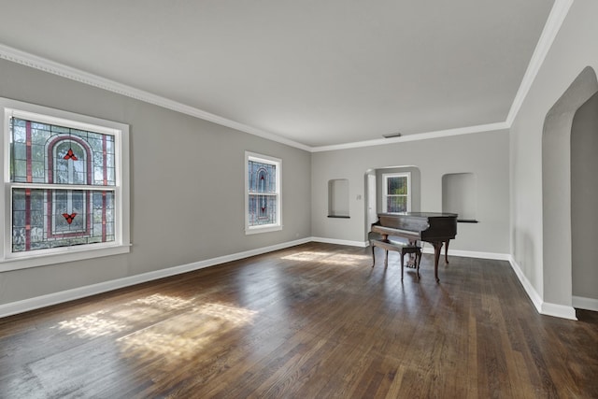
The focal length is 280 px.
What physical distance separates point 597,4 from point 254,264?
4.94m

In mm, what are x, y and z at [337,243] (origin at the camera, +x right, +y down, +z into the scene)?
(1050, 1189, 7566)

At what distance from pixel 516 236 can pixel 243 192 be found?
5.00 meters

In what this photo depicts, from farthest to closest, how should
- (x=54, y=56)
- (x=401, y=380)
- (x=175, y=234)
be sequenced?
1. (x=175, y=234)
2. (x=54, y=56)
3. (x=401, y=380)

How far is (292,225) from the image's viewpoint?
7.26 metres

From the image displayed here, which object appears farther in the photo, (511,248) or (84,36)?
(511,248)

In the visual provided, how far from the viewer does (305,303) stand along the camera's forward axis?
3283 millimetres

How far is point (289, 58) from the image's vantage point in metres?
3.02

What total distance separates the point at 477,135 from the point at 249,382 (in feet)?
20.0

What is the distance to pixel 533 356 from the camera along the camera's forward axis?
215 centimetres

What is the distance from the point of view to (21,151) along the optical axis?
3041 mm

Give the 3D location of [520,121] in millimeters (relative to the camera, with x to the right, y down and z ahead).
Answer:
(3326, -1162, 4188)

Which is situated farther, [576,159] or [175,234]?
[175,234]

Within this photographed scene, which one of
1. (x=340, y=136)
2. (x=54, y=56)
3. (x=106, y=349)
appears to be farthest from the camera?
(x=340, y=136)

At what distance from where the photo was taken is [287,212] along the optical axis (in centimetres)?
705

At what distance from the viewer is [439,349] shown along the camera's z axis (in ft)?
7.41

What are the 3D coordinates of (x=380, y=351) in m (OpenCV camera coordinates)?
(0.65, 1.21, 2.22)

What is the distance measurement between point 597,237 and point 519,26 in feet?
7.66

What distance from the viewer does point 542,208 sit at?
2.94 meters

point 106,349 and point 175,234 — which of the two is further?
point 175,234

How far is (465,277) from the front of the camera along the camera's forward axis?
4.37m

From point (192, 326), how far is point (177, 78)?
115 inches

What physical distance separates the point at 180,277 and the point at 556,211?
4.83m
